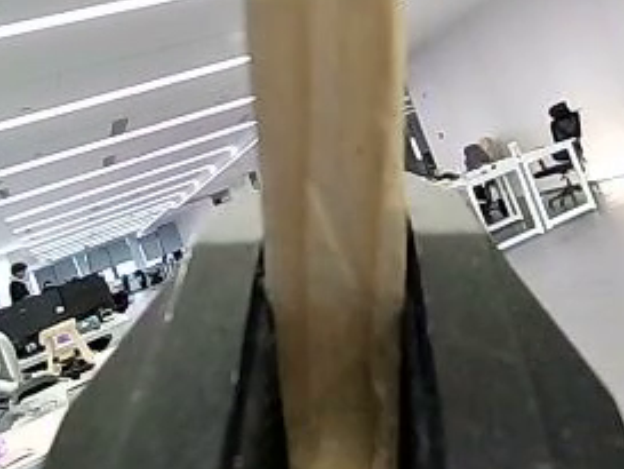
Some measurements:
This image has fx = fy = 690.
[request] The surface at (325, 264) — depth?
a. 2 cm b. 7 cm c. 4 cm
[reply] b
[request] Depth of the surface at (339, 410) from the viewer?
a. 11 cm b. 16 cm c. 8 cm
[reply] c
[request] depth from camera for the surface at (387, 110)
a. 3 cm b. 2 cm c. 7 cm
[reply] c
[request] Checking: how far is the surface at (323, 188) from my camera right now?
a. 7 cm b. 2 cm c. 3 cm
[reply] a
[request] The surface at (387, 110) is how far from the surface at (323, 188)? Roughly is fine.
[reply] 1 cm
